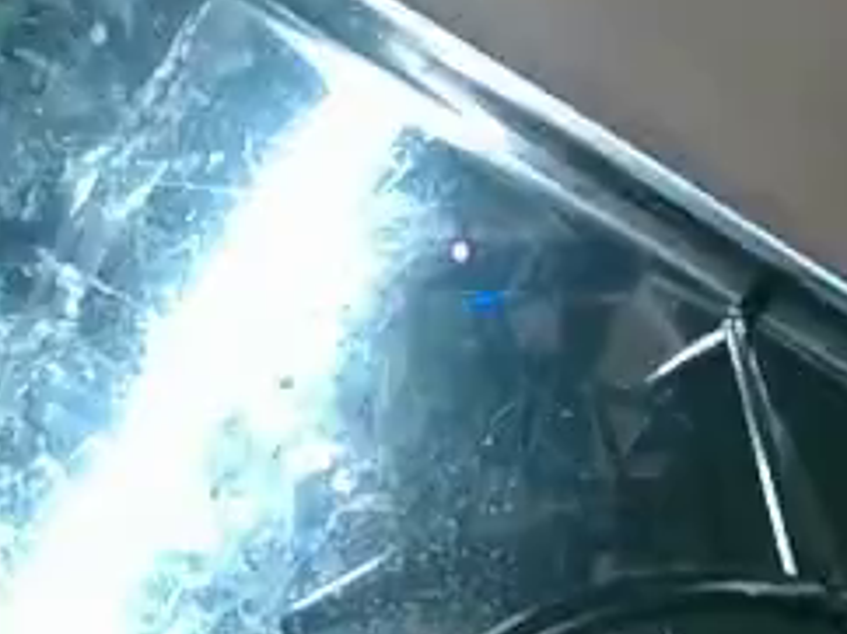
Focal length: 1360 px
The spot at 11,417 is 0 inches above the tabletop.
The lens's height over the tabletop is 10 inches.
